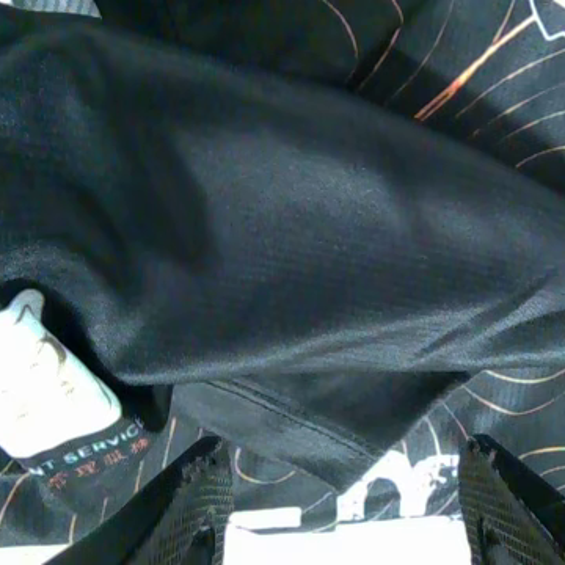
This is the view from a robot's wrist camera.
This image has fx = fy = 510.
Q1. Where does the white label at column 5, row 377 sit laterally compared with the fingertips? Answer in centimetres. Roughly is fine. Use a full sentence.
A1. Laterally, the white label at column 5, row 377 lies away from the gripper tips by 7 centimeters to the left.

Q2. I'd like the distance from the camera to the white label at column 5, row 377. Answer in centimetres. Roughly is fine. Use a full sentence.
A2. The distance between the lens and the white label at column 5, row 377 is 10 centimeters.

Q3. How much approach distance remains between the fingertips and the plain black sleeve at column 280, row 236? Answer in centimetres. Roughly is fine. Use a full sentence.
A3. Counting only the direction the gripper points, the plain black sleeve at column 280, row 236 is ahead of the jaw tips by 4 centimeters.

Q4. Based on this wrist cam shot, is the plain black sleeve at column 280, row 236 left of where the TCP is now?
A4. yes

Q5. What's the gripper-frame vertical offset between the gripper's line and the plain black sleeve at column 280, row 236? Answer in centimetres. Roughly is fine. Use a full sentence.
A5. The gripper-frame vertical offset from the gripper line to the plain black sleeve at column 280, row 236 comes out to 3 centimeters up.

